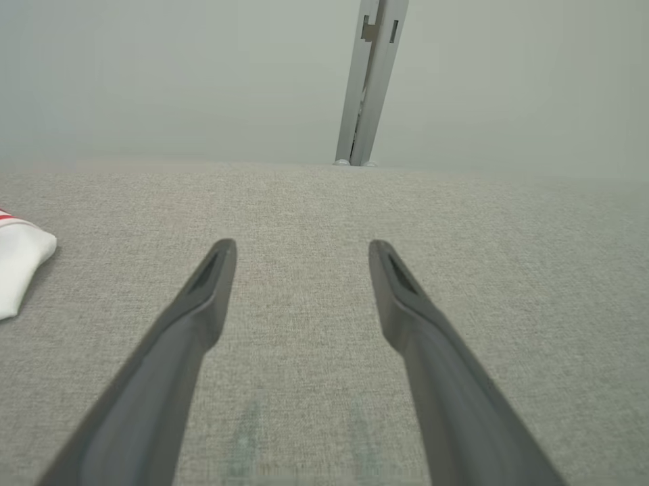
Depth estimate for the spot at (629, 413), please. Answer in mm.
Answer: 182mm
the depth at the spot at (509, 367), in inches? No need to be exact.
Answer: 8in
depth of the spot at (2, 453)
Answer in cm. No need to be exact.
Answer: 12cm
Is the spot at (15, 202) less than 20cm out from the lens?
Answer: No
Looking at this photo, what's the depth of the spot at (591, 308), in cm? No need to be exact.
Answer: 24cm
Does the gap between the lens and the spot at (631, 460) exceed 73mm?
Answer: Yes
